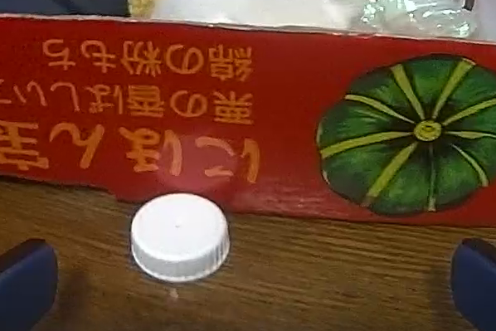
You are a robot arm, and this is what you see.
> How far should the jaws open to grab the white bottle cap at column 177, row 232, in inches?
Just about 1.1 inches.
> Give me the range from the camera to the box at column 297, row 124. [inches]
The camera is 6.9 inches from the box at column 297, row 124.
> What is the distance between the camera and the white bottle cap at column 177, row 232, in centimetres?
Close to 18.0 centimetres.
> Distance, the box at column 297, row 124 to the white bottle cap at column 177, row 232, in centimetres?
Best guess: 4.8 centimetres.
